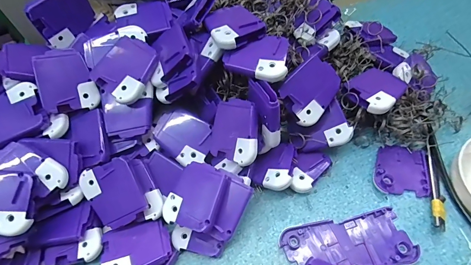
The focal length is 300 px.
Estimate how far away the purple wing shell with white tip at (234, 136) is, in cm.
29.8
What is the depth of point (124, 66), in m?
0.29
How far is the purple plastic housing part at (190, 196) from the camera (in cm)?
28.7
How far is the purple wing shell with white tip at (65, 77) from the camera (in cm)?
29.3
